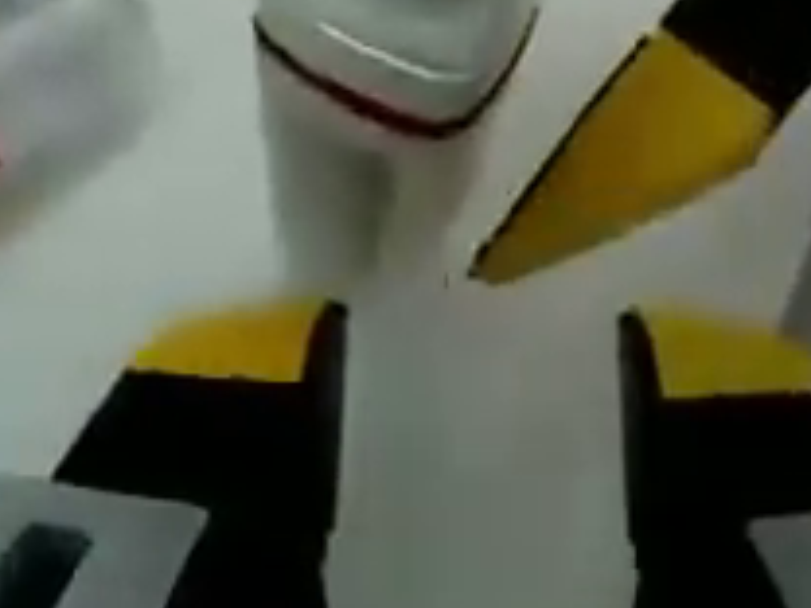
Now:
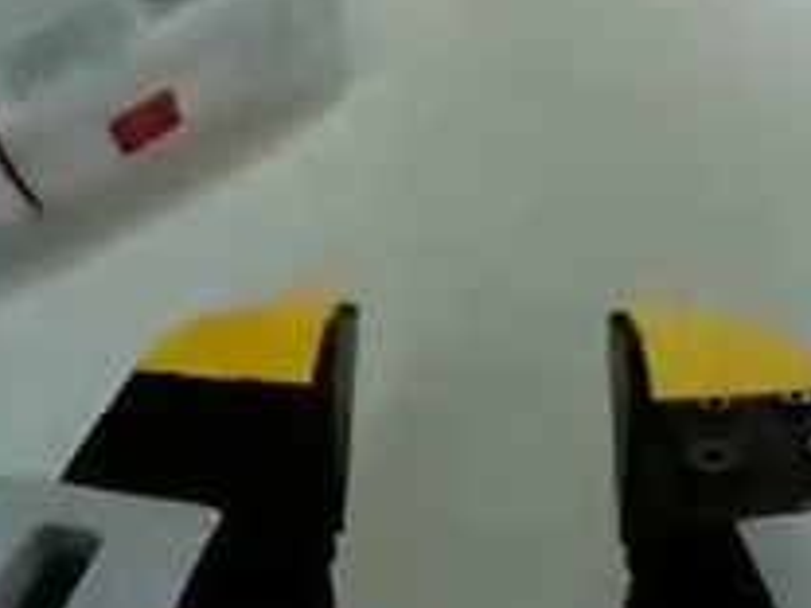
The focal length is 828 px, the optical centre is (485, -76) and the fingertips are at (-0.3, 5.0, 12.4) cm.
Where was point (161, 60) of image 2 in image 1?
out of view
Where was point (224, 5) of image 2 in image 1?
[28, 38]
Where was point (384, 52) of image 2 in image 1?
[189, 77]
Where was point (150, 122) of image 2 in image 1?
out of view
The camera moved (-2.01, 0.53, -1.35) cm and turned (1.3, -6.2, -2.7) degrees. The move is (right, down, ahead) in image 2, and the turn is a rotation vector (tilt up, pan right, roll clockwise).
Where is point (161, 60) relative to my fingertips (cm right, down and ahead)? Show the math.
Same point in image 1: out of view, so can't triangulate
Depth ≈ 15.1 cm
Right of the camera ≈ -6.3 cm
Down from the camera ≈ 2.6 cm
Offset = (right, down, depth) - fingertips = (-6.3, 2.6, 15.1) - (-0.3, 5.0, 12.4) = (-6.0, -2.4, 2.7) cm
Between the fingers? no
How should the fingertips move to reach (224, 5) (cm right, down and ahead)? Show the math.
Same point in image 1: (28, 38)
Lens distortion: too large to triangulate
Depth ≈ 16.0 cm
Right of the camera ≈ -5.3 cm
Down from the camera ≈ 1.6 cm
Offset = (right, down, depth) - fingertips = (-5.3, 1.6, 16.0) - (-0.3, 5.0, 12.4) = (-5.0, -3.4, 3.6) cm
Between the fingers? no
